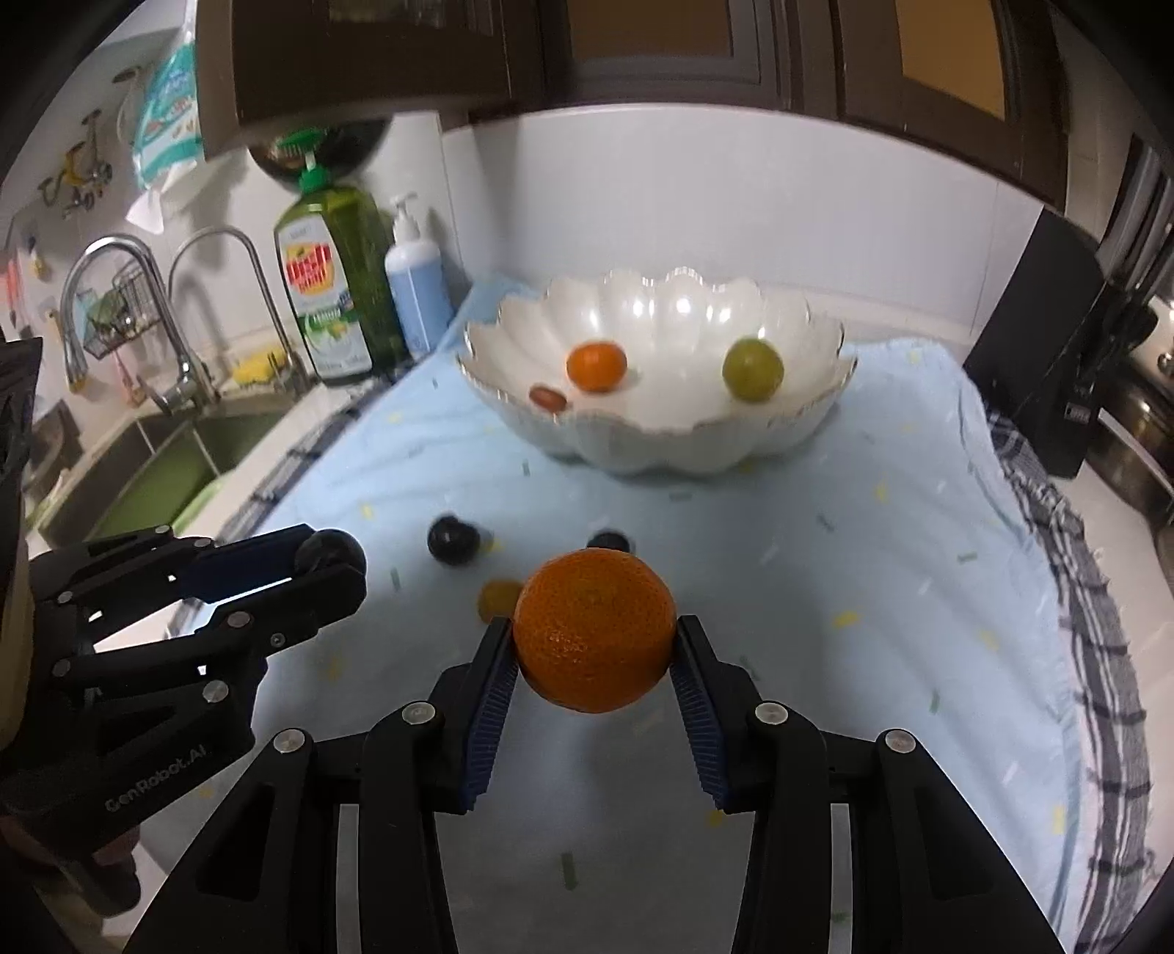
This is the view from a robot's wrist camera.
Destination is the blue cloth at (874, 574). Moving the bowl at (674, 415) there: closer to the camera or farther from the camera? Closer
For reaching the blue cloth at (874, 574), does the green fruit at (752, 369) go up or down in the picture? Down
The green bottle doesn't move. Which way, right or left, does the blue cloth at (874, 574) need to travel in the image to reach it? Left
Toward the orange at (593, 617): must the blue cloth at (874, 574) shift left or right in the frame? Left
